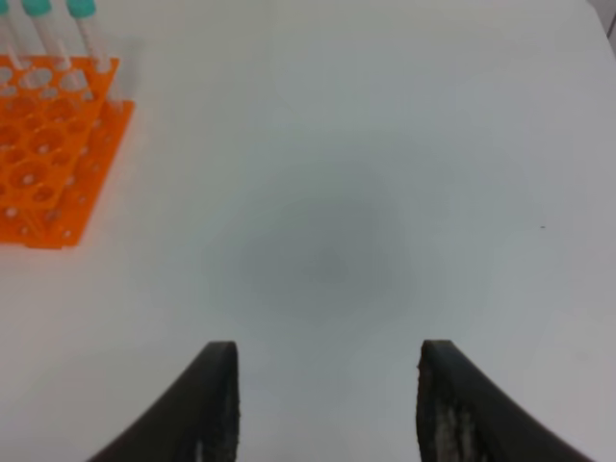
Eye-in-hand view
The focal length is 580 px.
How far is the rack seen at <48, 164> from the end of the gripper fingers, in inches?
Answer: About 15.0 inches from the rack seen at <48, 164>.
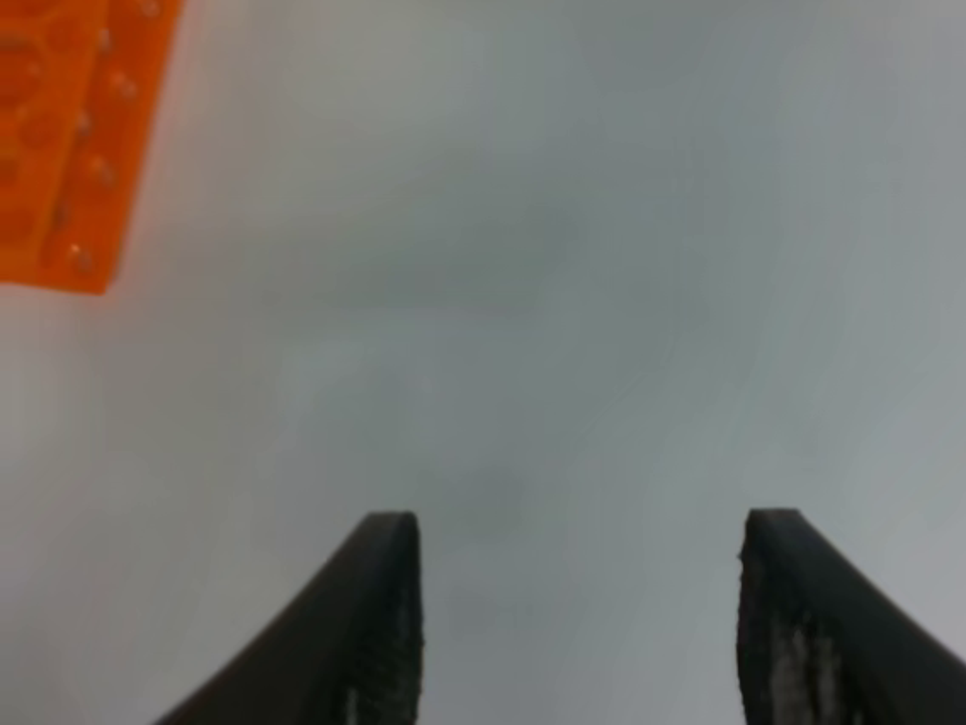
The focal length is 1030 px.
How far is the rack seen at <77, 79> from the end of the gripper fingers, in inches?
Answer: About 12.6 inches from the rack seen at <77, 79>.
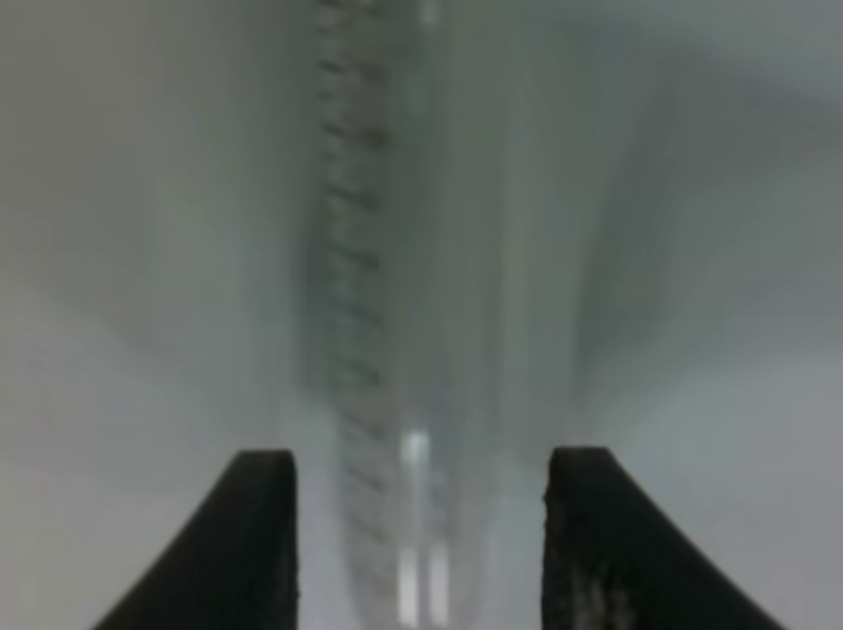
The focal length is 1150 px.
How far is the test tube seen at <410, 161> from the end of the gripper fingers, in inches?
Answer: About 1.5 inches from the test tube seen at <410, 161>.
